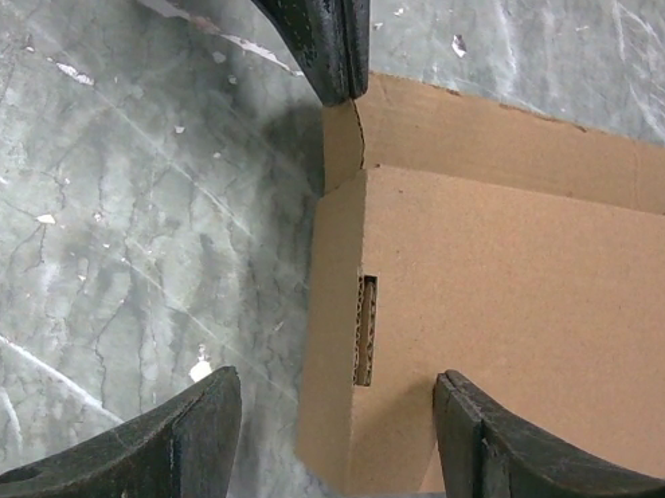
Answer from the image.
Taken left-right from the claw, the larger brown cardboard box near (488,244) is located 4 centimeters right.
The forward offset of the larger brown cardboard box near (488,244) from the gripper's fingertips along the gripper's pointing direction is 3 centimeters.
